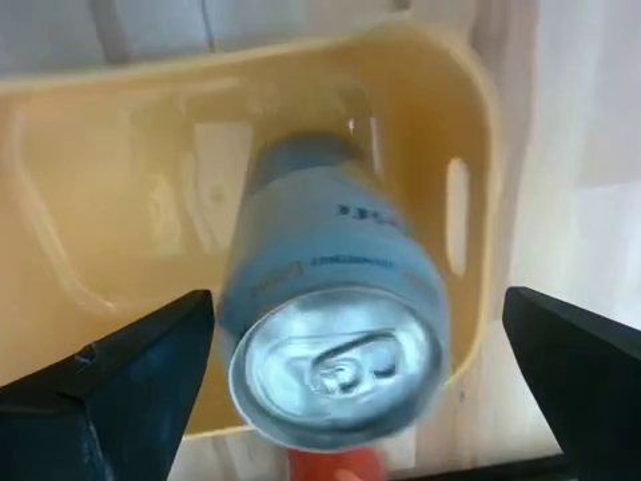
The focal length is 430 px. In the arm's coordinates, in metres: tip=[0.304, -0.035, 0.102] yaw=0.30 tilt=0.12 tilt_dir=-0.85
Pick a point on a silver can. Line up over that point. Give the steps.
Silver can: at (329, 310)
Where the gripper would land: (374, 314)
Error right in the picture ≈ -0.012 m
Error up in the picture ≈ 0.008 m
Picture right, in the arm's axes = (cos(yaw), sin(yaw)) = (cos(0.30), sin(0.30)) = (0.955, 0.296)
Picture up, in the arm's axes = (-sin(yaw), cos(yaw)) = (-0.296, 0.955)
Move = error right × picture right + error up × picture up = -0.012 × (0.955, 0.296) + 0.008 × (-0.296, 0.955) = (-0.014, 0.004) m
Target = tip + move = (0.304, -0.035) + (-0.014, 0.004) = (0.290, -0.031) m
Distance to move = √((-0.014)² + 0.004²) = 0.015 m
Lined up already (within 0.02 m)? 0.015 < 0.02, so yes
